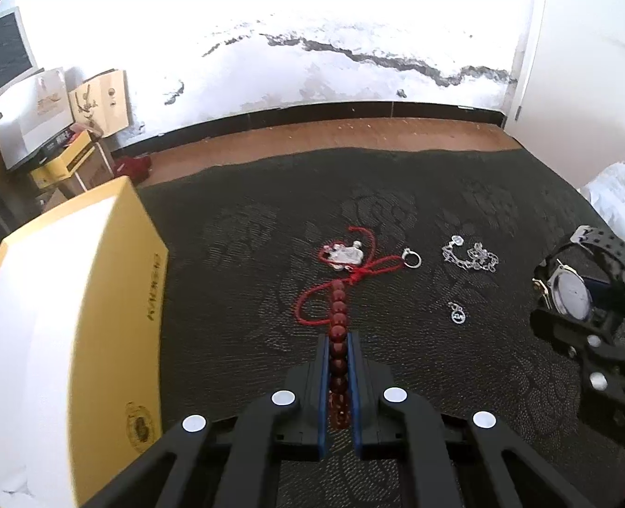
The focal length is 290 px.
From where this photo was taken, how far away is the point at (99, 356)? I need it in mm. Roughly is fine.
The image puts the point at (99, 356) at a depth of 134 mm.
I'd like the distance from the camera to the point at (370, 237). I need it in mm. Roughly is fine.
The depth at the point at (370, 237) is 294 mm.
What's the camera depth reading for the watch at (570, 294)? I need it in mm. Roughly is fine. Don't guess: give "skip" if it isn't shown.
The image puts the watch at (570, 294) at a depth of 107 mm.
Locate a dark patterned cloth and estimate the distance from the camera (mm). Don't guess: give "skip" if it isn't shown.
(239, 256), 289 mm
